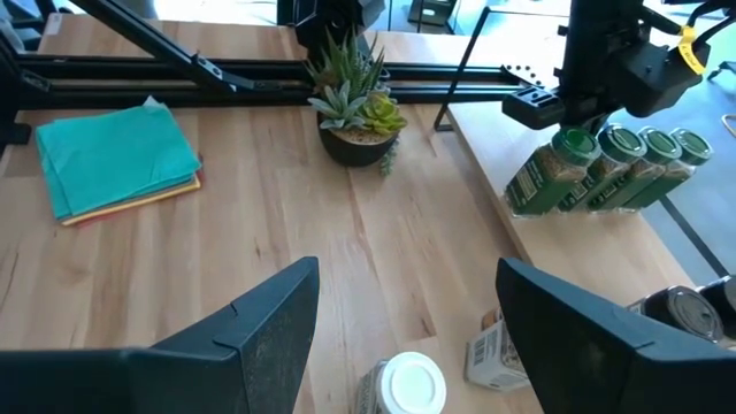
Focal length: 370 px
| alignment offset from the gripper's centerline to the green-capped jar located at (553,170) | Right by 167 mm and down by 40 mm. |
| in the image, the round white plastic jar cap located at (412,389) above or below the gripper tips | Below. |
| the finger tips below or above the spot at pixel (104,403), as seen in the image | Above. |
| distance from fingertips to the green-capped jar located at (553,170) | 314 mm. |
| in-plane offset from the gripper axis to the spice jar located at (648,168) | Right by 272 mm and down by 41 mm. |
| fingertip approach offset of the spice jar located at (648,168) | 278 mm. |
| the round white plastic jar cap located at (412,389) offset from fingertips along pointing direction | 88 mm. |
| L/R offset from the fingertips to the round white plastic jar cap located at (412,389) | Right by 14 mm. |
